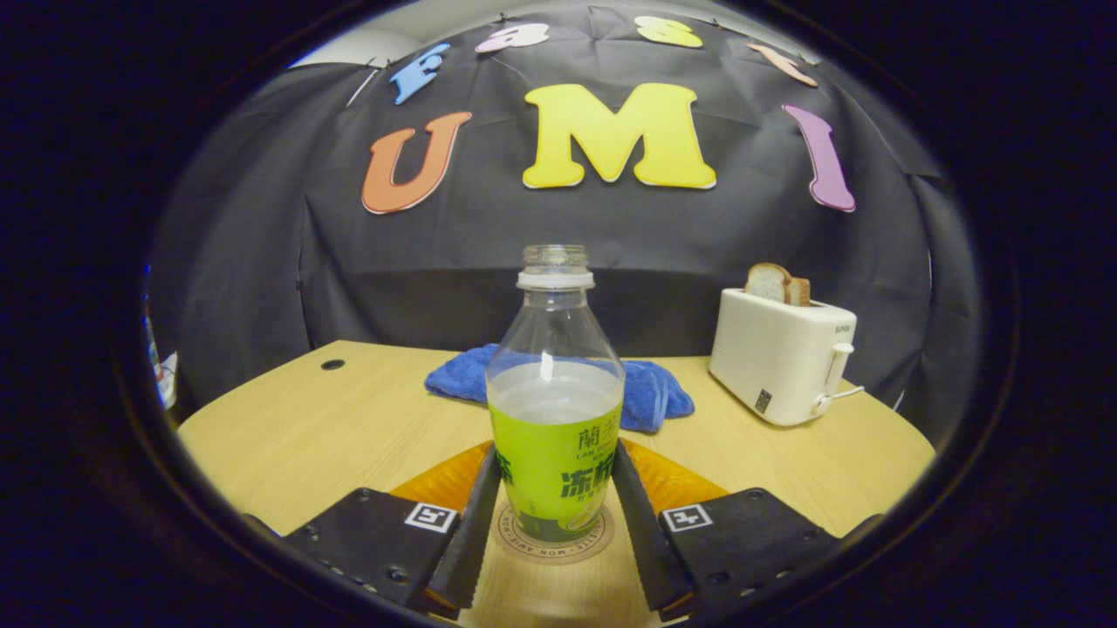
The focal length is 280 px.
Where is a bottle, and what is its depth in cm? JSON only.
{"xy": [556, 369], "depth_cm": 10.0}
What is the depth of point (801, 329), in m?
0.214
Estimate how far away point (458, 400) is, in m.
0.346
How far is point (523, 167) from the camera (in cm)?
43.4
